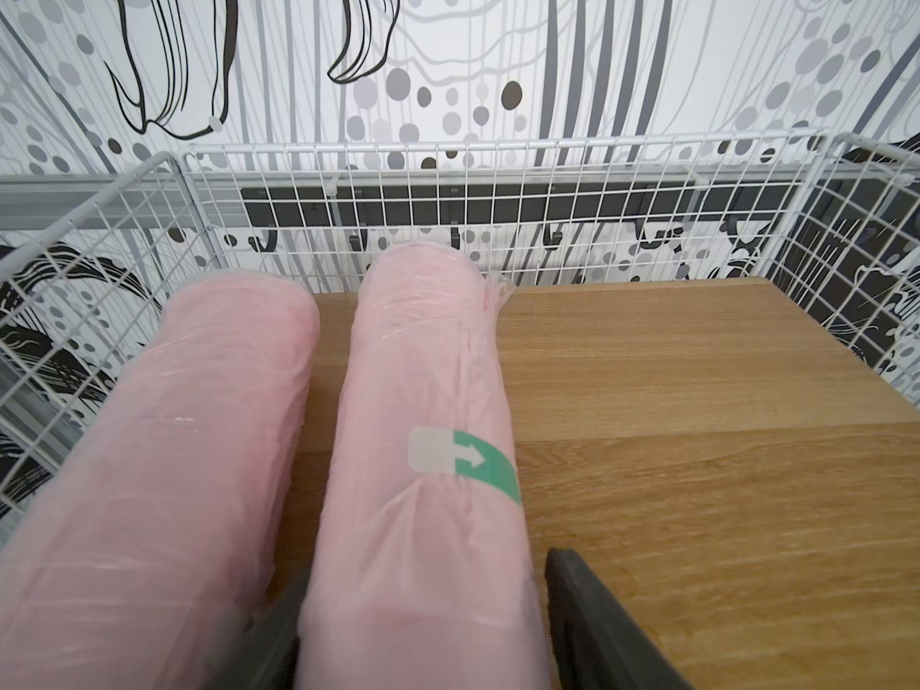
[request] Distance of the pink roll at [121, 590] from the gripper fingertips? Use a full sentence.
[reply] From the fingertips, the distance to the pink roll at [121, 590] comes to 6.2cm.
